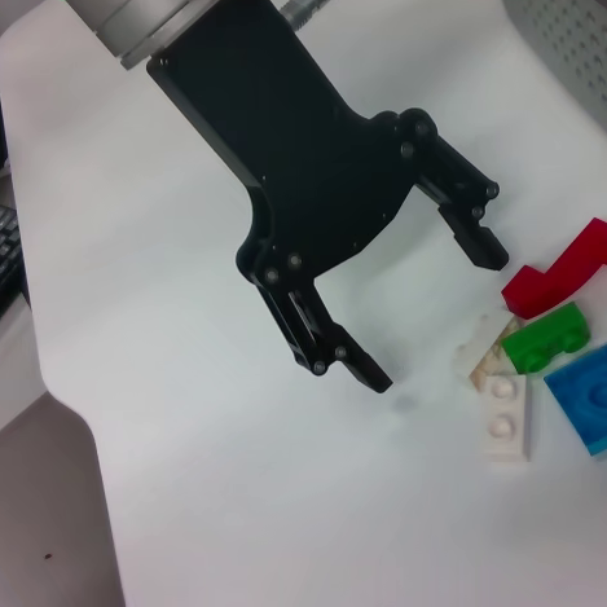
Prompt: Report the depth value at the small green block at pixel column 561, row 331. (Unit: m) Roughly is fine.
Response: 0.30 meters

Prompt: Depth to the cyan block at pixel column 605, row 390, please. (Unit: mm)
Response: 280 millimeters

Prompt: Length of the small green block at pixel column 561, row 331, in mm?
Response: 31 millimeters

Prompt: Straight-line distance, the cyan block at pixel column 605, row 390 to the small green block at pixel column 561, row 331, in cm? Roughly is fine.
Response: 3 centimeters

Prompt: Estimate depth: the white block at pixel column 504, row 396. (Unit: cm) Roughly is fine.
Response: 30 centimeters

